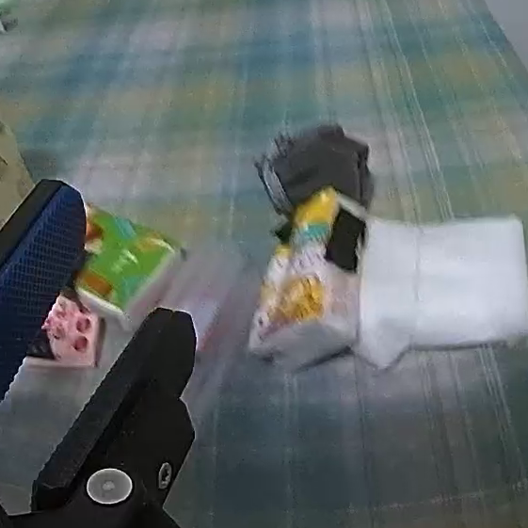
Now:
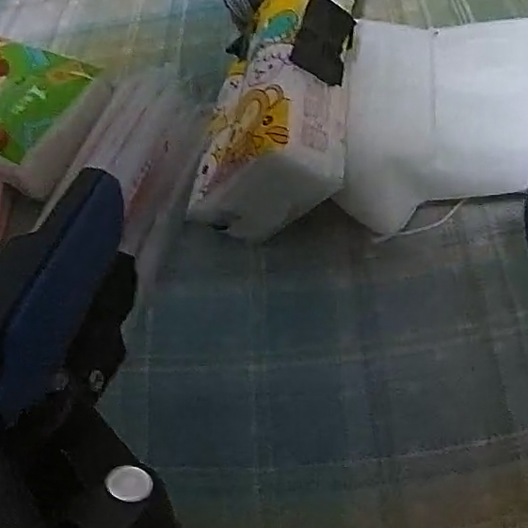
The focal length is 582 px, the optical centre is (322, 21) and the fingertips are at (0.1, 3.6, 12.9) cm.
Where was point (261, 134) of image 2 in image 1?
[305, 306]
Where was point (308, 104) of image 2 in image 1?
[335, 287]
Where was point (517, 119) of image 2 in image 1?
[476, 293]
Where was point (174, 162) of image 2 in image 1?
[233, 312]
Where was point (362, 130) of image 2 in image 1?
[367, 299]
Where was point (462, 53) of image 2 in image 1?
[440, 245]
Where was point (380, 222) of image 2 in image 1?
[377, 360]
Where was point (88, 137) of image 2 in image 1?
[169, 290]
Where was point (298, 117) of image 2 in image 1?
[329, 296]
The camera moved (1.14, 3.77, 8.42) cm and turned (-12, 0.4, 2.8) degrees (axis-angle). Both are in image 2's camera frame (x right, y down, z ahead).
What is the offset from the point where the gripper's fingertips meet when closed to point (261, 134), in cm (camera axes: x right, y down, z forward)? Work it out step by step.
Match in image 1: (305, 306)
Lens distortion: large, but it has little effect on this depth
With the camera's turn undone = (305, 306) rotated by (12, -0.4, -2.8) degrees = (312, 168)
Parallax in x = 312 - 261 = 51 px
Pixels from centre = 312 - 322 = -10 px
Depth = (focal length · move right - pixels from centre · move ahead) / parallax = (582 · 1.14 - (-10) · 8.42) / 51 = (663.48 - (-84.2)) / 51 = 747.68 / 51 = 14.7 cm
Right of the camera = (x - centre x) · depth / focal length = (261 - 322) · 14.7 / 582 = -1.5 cm
Down from the camera = (y - centre y) · depth / focal length = (134 - 21) · 14.7 / 582 = 2.9 cm
Offset = (right, down, depth) - fingertips = (-1.5, 2.9, 14.7) - (0.1, 3.6, 12.9) = (-1.6, -0.7, 1.8) cm
Between the fingers? no
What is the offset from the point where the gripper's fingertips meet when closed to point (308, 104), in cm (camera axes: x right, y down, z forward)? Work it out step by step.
Match in image 1: (335, 287)
Lens distortion: too large to triangulate
Depth by eye ≈ 15.1 cm
Right of the camera = (x - centre x) · depth / focal length = (308 - 322) · 15.1 / 582 = -0.4 cm
Down from the camera = (y - centre y) · depth / focal length = (104 - 21) · 15.1 / 582 = 2.2 cm
Offset = (right, down, depth) - fingertips = (-0.4, 2.2, 15.1) - (0.1, 3.6, 12.9) = (-0.5, -1.4, 2.2) cm
Between the fingers? no
